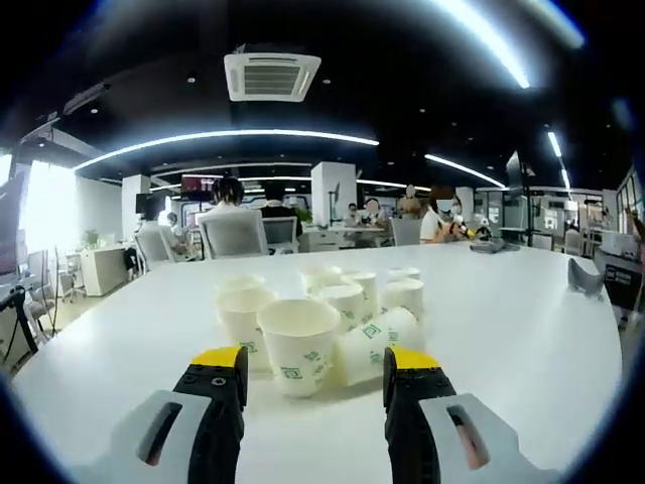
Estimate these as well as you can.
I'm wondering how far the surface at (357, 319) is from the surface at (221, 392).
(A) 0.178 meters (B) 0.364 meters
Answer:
A
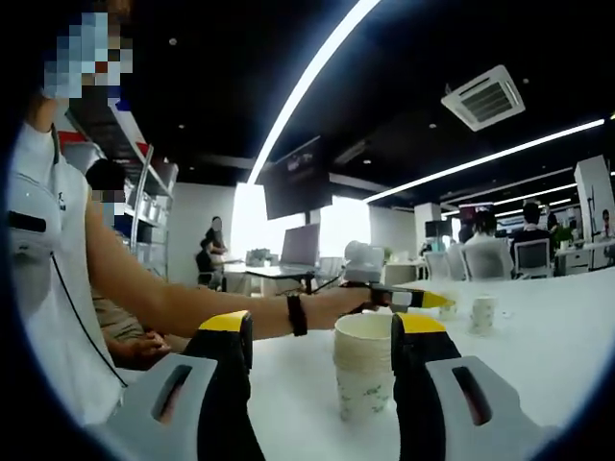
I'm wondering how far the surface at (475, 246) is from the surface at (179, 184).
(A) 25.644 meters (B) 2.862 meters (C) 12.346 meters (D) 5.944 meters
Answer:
D
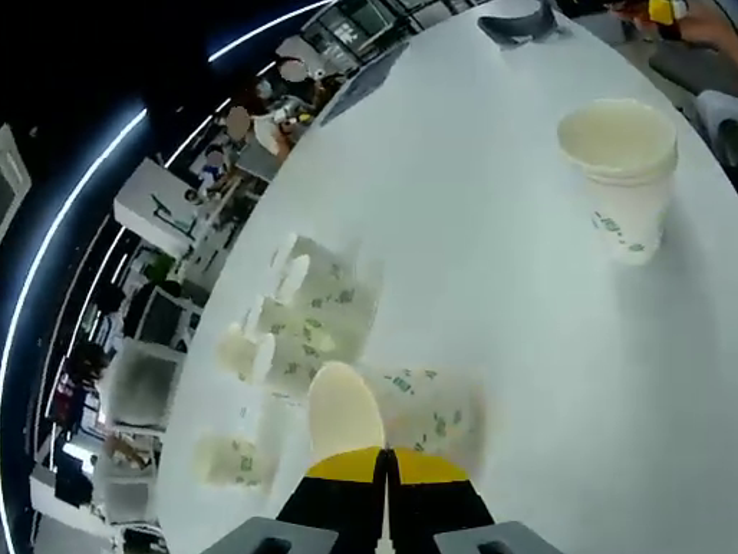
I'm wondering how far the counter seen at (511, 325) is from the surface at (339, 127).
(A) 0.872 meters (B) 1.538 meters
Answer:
A
